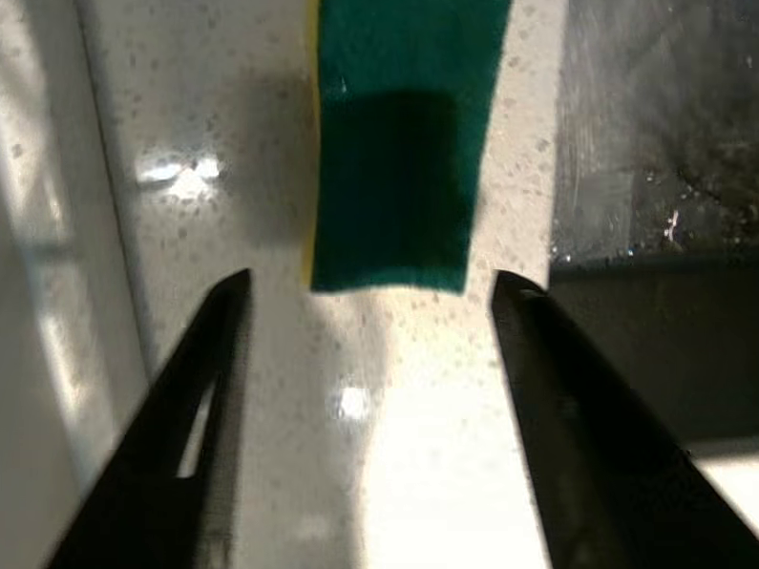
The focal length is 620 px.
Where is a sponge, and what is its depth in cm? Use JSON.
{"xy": [407, 40], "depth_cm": 17.4}
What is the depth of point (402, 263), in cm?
20.3
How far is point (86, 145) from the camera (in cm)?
18.6
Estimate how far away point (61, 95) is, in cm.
16.6
